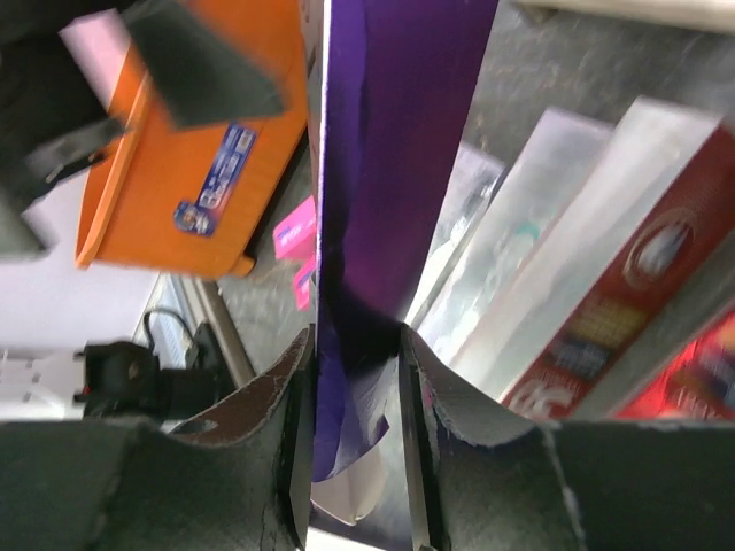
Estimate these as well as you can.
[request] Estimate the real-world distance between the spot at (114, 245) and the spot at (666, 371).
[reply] 44.5 cm
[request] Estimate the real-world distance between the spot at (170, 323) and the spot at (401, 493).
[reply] 50.1 cm
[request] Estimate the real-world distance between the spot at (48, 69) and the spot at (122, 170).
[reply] 21.6 cm
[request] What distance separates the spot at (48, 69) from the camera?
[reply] 17.9 cm
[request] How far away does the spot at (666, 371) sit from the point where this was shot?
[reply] 18.4 cm
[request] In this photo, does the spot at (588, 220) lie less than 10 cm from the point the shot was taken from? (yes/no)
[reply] no
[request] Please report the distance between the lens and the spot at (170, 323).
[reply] 68.9 cm
